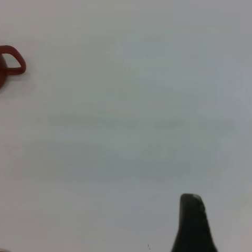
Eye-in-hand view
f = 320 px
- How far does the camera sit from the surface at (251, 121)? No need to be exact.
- 54 cm.
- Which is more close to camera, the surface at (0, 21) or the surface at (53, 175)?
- The surface at (53, 175).
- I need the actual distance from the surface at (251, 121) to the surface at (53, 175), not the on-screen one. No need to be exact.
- 34 cm.
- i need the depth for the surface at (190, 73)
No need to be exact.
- 58 cm.
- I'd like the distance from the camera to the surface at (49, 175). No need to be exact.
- 49 cm.
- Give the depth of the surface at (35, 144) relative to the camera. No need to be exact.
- 52 cm.
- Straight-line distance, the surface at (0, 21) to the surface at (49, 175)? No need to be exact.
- 35 cm.
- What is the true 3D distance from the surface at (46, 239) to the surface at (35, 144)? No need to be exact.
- 15 cm.
